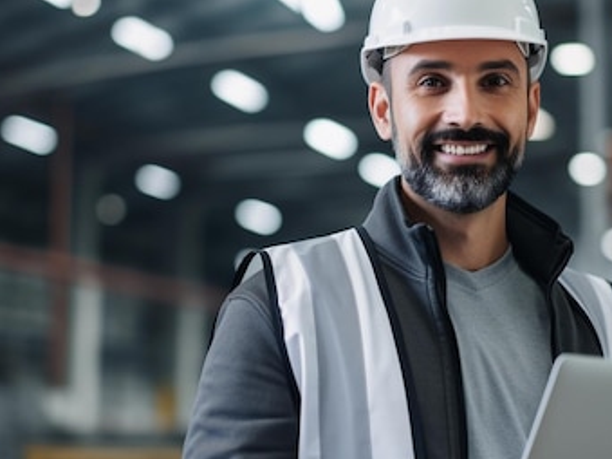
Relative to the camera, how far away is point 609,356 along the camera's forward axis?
5.66ft

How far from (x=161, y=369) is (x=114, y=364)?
153 cm

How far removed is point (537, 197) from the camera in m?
19.2

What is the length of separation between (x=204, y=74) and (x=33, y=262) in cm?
627

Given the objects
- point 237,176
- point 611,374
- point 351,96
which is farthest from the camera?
point 237,176

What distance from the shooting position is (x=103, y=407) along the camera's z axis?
21389mm

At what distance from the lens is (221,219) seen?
20564 mm

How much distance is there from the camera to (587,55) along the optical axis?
451 inches

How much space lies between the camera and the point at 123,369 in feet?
73.3

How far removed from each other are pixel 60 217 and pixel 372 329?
1628 cm

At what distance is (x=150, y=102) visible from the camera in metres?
14.3

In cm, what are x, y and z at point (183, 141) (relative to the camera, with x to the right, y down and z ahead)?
(-169, -120, 1642)

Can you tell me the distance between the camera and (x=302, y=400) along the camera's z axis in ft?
4.77

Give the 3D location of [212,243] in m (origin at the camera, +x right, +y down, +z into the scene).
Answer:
(-1.71, 0.25, 21.69)

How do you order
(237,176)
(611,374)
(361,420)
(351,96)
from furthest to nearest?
(237,176) → (351,96) → (361,420) → (611,374)

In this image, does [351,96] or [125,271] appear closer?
[351,96]

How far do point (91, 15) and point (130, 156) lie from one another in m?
8.20

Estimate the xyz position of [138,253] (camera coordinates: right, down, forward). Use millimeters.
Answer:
(-2980, 437, 21129)

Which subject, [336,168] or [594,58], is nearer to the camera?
[594,58]

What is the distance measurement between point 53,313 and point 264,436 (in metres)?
16.9

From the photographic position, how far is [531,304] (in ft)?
5.53

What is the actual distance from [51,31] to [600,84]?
507 centimetres

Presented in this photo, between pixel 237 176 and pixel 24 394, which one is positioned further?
pixel 237 176
